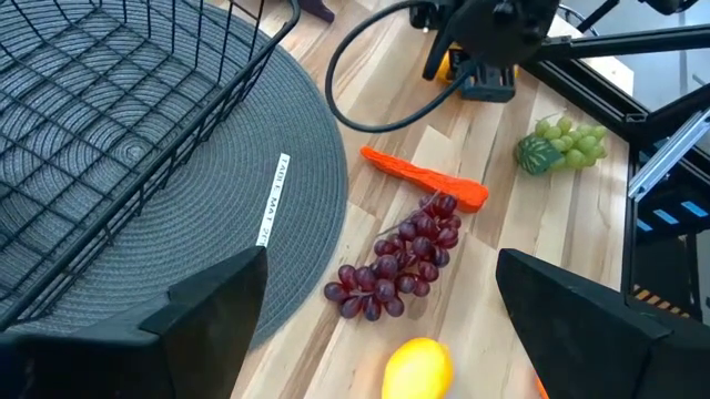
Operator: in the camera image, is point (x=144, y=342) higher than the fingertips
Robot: No.
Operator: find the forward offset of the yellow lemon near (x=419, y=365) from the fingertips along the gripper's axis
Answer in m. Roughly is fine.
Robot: Something like 0.13 m.
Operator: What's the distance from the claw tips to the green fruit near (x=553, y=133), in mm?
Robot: Close to 419 mm.
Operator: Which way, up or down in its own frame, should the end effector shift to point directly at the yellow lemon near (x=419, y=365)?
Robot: Move down.
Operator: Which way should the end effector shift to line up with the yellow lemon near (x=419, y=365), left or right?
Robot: For the yellow lemon near (x=419, y=365), it's right.
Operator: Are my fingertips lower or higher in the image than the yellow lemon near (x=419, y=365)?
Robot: In the image, the fingertips appear higher than the yellow lemon near (x=419, y=365).
